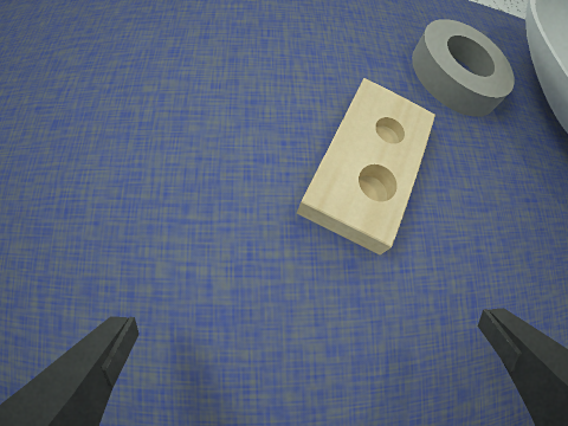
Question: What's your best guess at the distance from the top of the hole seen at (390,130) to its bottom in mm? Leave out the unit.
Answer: 7

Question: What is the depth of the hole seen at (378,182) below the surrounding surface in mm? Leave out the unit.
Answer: 11

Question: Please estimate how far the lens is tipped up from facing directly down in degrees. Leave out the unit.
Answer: 21

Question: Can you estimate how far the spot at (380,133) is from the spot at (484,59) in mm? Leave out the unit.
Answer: 96

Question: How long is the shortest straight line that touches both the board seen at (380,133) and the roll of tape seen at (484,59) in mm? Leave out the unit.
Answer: 24

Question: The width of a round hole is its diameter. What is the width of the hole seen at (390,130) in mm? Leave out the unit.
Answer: 14

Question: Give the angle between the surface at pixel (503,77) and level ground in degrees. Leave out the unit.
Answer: 0

